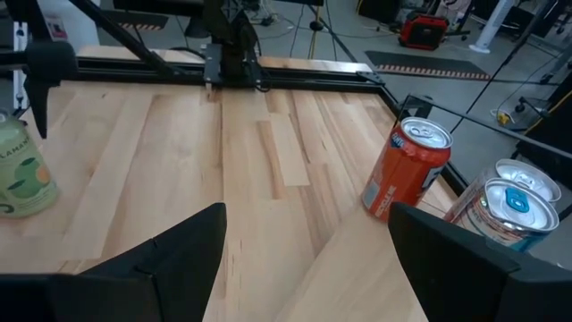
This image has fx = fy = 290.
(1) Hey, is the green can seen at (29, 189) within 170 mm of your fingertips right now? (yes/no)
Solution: No.
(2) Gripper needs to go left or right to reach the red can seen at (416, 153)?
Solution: right
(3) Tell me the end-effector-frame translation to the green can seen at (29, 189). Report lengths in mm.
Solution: left: 310, down: 91 and forward: 208
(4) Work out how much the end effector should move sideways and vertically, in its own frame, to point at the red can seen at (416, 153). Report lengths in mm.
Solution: right: 123 and down: 38
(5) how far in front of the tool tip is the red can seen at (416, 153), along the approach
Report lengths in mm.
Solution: 182
